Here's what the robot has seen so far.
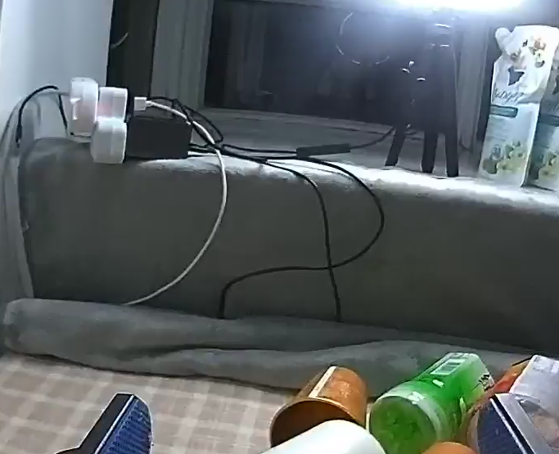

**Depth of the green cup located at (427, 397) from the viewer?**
35.4 cm.

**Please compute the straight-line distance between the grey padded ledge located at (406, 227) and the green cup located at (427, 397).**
17.3 cm or so.

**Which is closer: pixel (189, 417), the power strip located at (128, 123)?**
Pixel (189, 417) is nearer.

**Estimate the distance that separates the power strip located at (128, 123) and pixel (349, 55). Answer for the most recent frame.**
Looks like 87.4 cm.

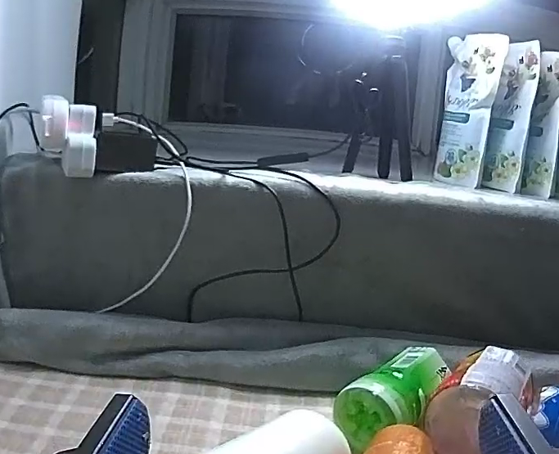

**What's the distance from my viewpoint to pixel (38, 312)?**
Looks like 48.8 cm.

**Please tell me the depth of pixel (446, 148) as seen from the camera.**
About 69.4 cm from the camera.

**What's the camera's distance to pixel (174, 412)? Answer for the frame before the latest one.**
About 41.3 cm.

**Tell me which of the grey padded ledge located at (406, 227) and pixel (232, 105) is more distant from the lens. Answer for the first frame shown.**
The farther one is pixel (232, 105).

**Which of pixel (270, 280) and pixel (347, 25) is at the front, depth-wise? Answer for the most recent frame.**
Pixel (270, 280), I think.

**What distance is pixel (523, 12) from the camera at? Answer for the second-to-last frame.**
Around 110.0 cm.

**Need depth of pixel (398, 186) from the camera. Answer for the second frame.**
I'd say 52.2 cm.

